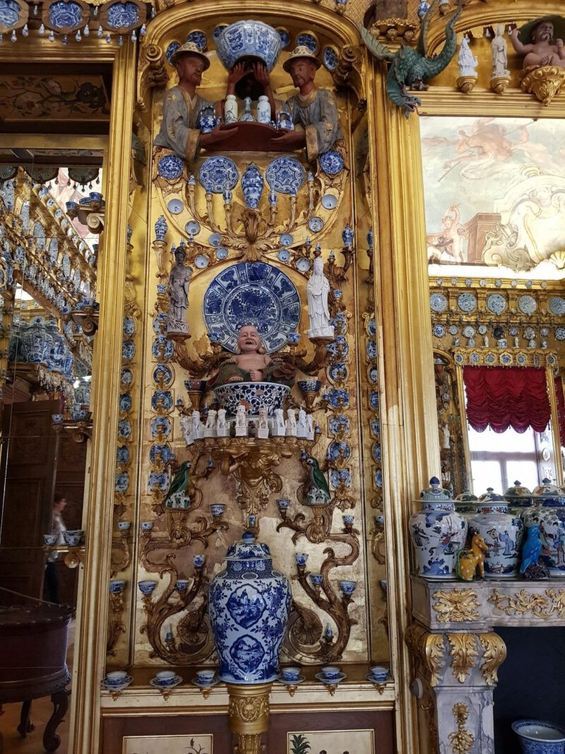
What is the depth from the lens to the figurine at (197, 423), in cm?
242.7
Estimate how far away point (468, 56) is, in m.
2.84
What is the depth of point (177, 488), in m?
2.50
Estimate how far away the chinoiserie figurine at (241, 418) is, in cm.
255.5
